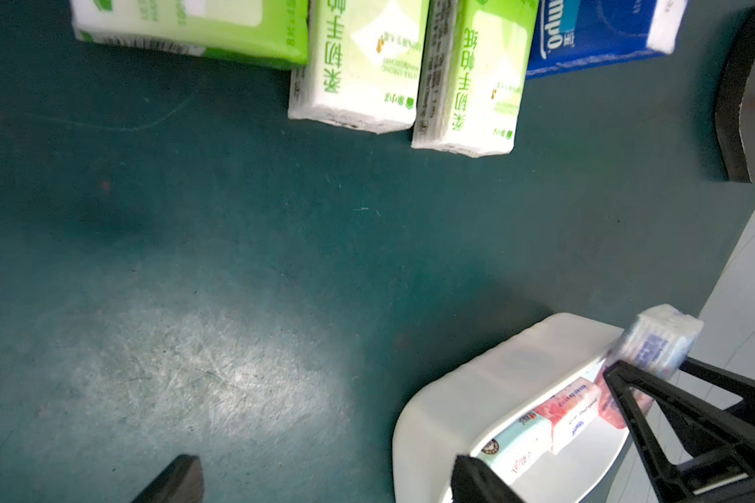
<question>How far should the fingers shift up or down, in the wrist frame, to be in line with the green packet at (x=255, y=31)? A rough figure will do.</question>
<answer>Looks like 0.11m up.</answer>
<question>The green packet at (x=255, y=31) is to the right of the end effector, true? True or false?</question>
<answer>False.</answer>
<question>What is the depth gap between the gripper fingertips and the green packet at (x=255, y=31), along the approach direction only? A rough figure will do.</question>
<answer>Approximately 0.07m.</answer>
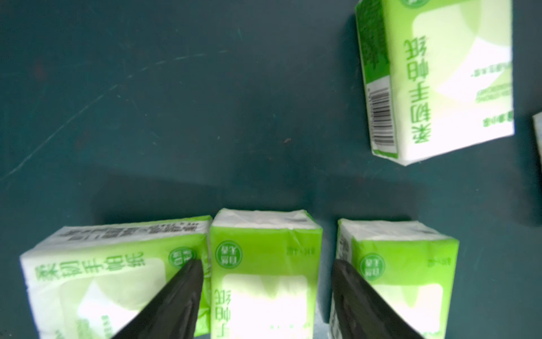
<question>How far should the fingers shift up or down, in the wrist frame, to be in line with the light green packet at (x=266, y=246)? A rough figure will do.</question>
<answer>Looks like 0.02m up.</answer>
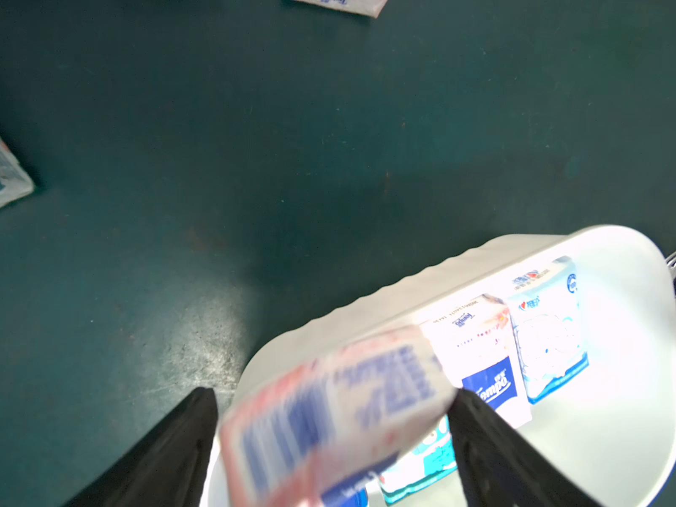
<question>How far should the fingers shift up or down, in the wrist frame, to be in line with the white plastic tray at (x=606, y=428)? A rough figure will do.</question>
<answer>Looks like 0.08m down.</answer>
